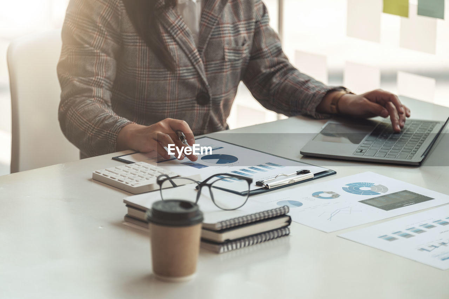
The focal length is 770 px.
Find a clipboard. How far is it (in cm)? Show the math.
Pixel: (263, 188)
Edge pixels: (112, 157), (335, 174)
Size in the image = √((335 - 112)² + (174 - 157)²) = 224 px
Actual size ≈ 33.8 cm
Distance = focal length × actual size / size in the image = 770 × 33.8 / 224 = 116.2 cm
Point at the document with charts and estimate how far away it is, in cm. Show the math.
Pixel: (230, 162)
Edge pixels: (118, 156), (334, 171)
Size in the image = √((334 - 118)² + (171 - 156)²) = 217 px
Actual size ≈ 35.0 cm
Distance = focal length × actual size / size in the image = 770 × 35.0 / 217 = 124.2 cm
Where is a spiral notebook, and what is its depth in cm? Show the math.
Pixel: (214, 212)
Edge pixels: (123, 200), (287, 212)
Size in the image = √((287 - 123)² + (212 - 200)²) = 164 px
Actual size ≈ 20.4 cm
Distance = focal length × actual size / size in the image = 770 × 20.4 / 164 = 95.8 cm
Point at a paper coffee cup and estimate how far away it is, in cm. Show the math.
Pixel: (175, 238)
Edge pixels: (174, 199), (175, 280)
Size in the image = √((175 - 174)² + (280 - 199)²) = 81 px
Actual size ≈ 8.9 cm
Distance = focal length × actual size / size in the image = 770 × 8.9 / 81 = 84.6 cm
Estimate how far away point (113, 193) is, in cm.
110.2
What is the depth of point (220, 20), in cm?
158.0
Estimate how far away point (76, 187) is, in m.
1.126
